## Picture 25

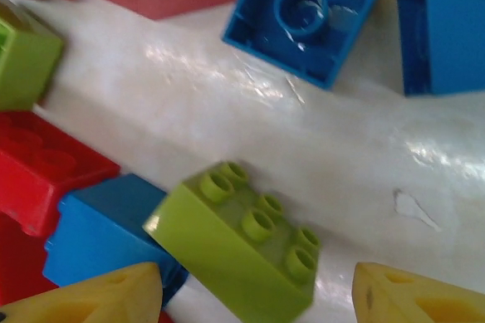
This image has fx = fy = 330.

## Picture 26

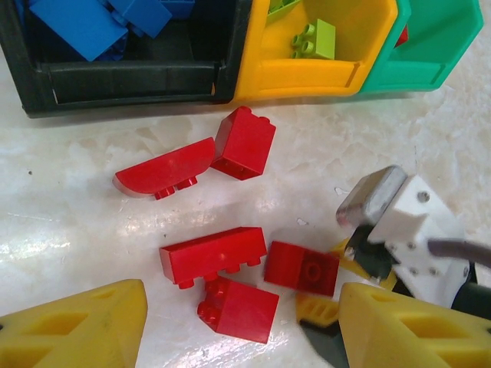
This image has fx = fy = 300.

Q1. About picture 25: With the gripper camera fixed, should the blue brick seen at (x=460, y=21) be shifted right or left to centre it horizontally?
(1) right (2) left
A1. (2)

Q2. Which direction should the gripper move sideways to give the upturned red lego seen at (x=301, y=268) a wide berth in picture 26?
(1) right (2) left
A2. (2)

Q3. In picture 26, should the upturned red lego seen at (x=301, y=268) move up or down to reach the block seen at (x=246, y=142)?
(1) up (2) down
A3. (1)

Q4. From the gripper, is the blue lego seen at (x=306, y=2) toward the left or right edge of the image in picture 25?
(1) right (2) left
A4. (1)

